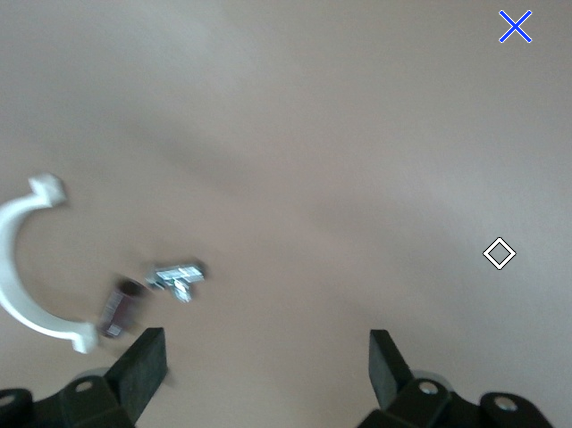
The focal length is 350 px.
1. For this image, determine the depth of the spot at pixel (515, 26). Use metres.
0.307m.
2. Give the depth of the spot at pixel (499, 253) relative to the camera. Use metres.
0.358m.
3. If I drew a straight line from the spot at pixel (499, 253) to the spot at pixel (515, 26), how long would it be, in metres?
0.216m.
